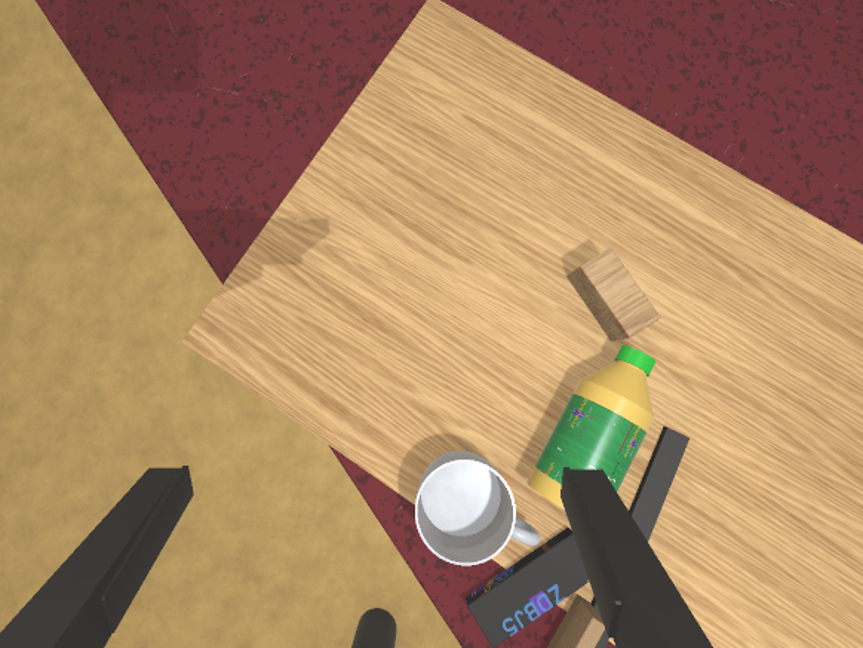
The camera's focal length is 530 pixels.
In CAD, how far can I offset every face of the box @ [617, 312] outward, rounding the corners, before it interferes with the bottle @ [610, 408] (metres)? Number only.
0.005

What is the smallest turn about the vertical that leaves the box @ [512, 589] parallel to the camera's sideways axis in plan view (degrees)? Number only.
33

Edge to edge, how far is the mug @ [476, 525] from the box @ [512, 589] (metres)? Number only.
0.020

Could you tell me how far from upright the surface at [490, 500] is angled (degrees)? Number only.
90

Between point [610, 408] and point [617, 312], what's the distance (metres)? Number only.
0.080

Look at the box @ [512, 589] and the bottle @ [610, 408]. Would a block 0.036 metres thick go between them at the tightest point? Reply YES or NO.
NO

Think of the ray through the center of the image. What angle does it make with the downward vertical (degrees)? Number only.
5

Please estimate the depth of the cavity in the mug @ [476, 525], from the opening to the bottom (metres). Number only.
0.060

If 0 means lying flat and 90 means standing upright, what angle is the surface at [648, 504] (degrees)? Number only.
0

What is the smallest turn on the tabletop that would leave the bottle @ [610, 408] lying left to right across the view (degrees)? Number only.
61

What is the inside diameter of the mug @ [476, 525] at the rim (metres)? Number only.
0.073

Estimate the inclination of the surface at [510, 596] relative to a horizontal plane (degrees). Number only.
0

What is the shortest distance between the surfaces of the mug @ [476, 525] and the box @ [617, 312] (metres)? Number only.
0.154

